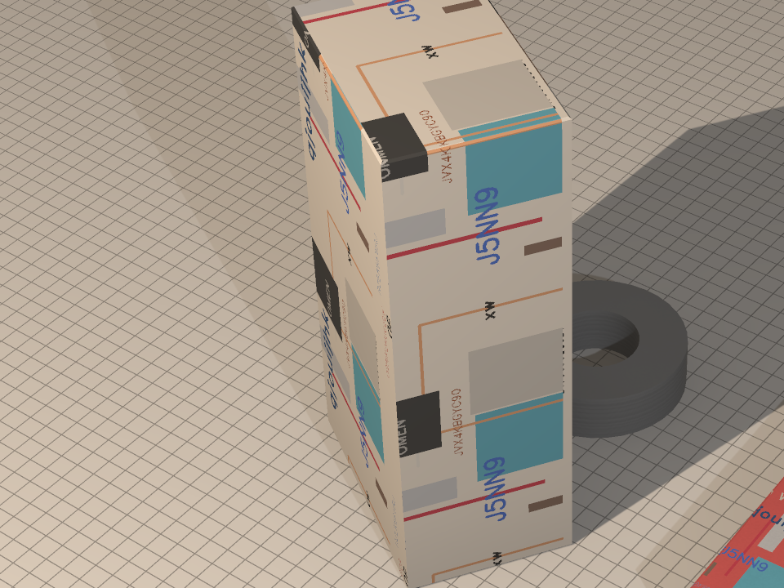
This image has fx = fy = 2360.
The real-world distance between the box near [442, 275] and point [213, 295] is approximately 22.6 centimetres.
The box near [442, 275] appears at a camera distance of 72.3 centimetres.
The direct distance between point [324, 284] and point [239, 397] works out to 8.8 centimetres.
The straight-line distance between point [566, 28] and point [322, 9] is 33.0 centimetres.
